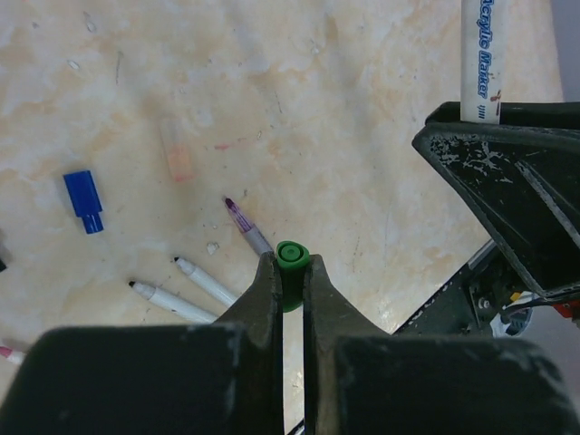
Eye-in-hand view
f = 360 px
| point (255, 47) depth | 9.7 in |
| the green cap at (292, 253) distance from viewpoint | 5.1 in |
| farther of point (149, 140) and point (289, 280) | point (149, 140) |
| point (431, 33) depth value | 14.0 in |
| camera-to-point (427, 269) distance | 14.5 in |
| direct distance point (149, 140)–the green cap at (292, 253) | 5.2 in |
| point (162, 30) camera range | 8.3 in |
| point (178, 16) range from camera | 8.5 in |
